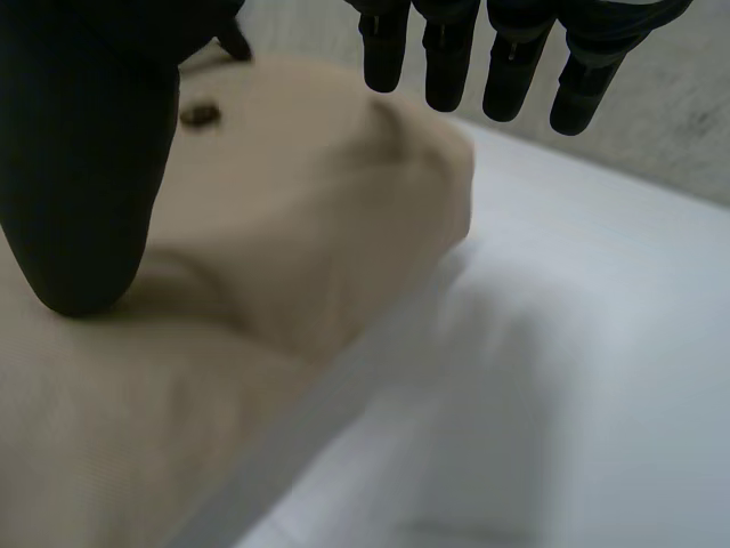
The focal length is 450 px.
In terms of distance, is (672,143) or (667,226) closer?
(667,226)

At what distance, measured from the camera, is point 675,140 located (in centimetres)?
48.1

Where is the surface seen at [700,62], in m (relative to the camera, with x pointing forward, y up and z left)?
(0.447, 0.209, -0.341)

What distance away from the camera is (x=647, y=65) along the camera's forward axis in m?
0.475

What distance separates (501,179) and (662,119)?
232 millimetres

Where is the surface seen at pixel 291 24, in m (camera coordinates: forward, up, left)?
(0.774, 0.426, 0.121)

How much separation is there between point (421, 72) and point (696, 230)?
1.355ft

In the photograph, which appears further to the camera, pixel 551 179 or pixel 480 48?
pixel 480 48

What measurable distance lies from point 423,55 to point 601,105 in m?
0.252

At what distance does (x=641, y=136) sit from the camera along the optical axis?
499 millimetres

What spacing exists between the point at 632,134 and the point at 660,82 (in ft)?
0.184

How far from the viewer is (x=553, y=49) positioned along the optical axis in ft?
1.731

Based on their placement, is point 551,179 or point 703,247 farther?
point 551,179

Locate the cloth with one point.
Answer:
[298, 218]

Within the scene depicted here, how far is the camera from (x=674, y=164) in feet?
1.603

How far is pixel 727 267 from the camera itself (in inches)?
13.00

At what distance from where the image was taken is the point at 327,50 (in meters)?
0.741

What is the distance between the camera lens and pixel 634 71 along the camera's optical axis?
484 mm
